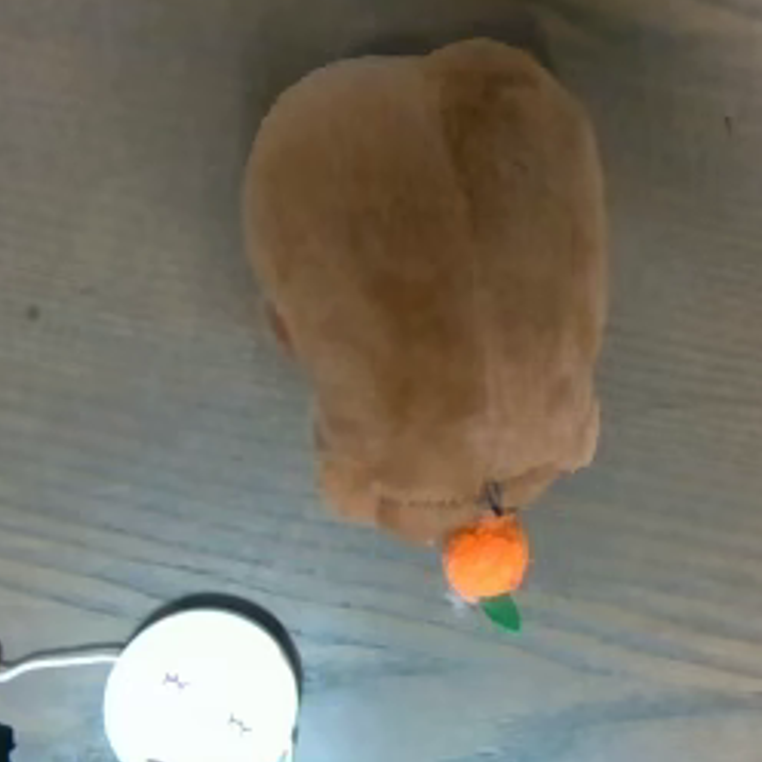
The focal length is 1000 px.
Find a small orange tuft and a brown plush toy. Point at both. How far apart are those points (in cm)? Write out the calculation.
Small orange tuft: pixel (483, 560), depth ~ 23.5 cm
Brown plush toy: pixel (428, 287), depth ~ 19.9 cm
Offset in the image plane ~ 6.0 cm
Depth offset = 23.5 - 19.9 = 3.6 cm
Straight-line distance = sqrt(offset in the image plane**2 + depth offset**2) = sqrt(6.0**2 + 3.6**2) = 7.0 cm
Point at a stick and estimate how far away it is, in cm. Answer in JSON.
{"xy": [198, 702], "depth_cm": 26.8}
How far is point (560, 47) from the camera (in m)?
0.286
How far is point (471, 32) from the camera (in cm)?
28.3
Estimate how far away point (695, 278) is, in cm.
29.1
